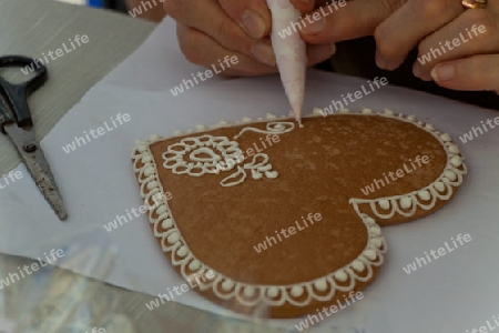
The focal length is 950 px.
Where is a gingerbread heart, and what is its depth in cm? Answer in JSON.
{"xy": [292, 202], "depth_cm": 45.5}
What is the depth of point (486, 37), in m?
0.497
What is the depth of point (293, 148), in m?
0.494
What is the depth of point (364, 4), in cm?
51.9
